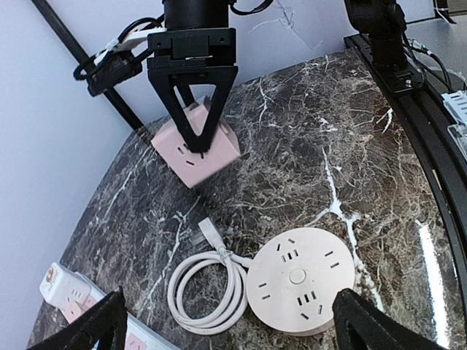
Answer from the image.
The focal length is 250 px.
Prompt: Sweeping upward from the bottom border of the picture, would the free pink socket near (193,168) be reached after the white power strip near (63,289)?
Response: Yes

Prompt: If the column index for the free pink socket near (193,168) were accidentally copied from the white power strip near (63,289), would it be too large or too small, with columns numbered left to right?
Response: Too small

